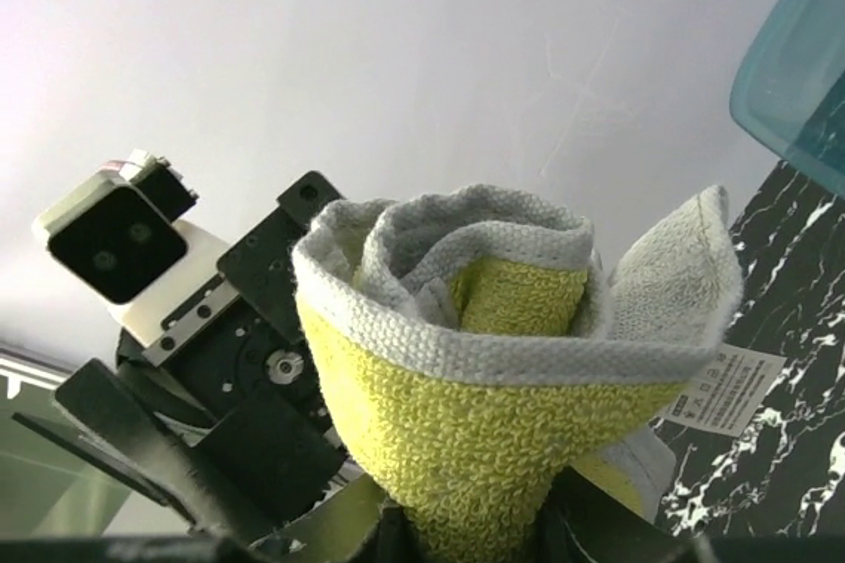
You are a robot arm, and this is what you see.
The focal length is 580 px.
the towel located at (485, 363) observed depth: 79 mm
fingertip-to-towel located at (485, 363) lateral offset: 2 mm right
